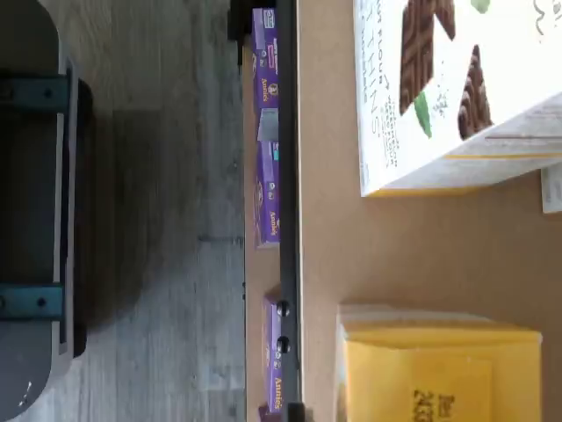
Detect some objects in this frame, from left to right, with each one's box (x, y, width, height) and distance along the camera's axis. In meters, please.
1. purple box: [252, 9, 26, 133]; 0.744 m
2. purple box: [254, 142, 26, 105]; 0.728 m
3. purple box: [263, 296, 20, 118]; 0.707 m

